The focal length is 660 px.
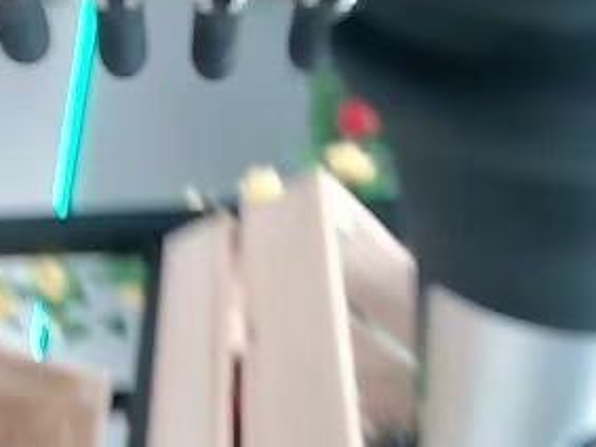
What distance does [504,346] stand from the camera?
0.111 metres

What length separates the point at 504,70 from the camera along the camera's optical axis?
0.073 meters

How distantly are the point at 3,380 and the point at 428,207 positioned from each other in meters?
0.597

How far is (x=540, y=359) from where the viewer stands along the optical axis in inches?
4.29

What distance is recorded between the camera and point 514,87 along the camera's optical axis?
0.240 ft

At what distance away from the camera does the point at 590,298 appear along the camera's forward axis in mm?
95

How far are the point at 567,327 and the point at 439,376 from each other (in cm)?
4.0

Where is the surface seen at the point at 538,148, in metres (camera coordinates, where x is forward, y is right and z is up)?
(0.076, 0.026, 0.008)

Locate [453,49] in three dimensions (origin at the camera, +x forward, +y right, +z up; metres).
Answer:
(0.075, 0.016, 0.019)

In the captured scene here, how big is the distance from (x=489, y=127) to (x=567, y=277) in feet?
0.092

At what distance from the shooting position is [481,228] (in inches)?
3.71

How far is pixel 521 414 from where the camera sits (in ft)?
0.402

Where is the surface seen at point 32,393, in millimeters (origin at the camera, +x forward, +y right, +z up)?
(609, -259, -166)

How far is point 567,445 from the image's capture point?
0.426 feet

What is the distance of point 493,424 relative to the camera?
132 millimetres
